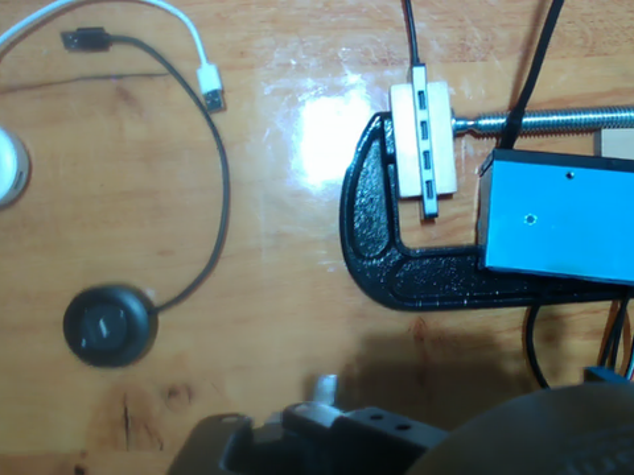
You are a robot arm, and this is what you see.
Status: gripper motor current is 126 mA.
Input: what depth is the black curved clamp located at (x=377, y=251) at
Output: about 41.3 cm
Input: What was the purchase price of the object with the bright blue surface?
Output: The price of that object cannot be determined from the photo.
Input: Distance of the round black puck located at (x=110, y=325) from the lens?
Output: about 41.8 cm
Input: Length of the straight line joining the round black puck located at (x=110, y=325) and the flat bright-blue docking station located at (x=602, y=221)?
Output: about 33.1 cm
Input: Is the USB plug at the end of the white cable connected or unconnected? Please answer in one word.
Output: Unconnected.
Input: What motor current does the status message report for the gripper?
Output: The reported gripper motor current is 126 mA.
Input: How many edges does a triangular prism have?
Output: A triangular prism has nine edges.
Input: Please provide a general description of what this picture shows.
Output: The picture shows a wooden surface holding a black clamp, a slim hub with several USB ports, a box with a blue face, a round black device with a cable, and a white cable, with part of a dark gripper at the bottom edge.
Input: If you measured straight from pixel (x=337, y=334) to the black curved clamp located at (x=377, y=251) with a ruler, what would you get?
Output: about 6.8 cm
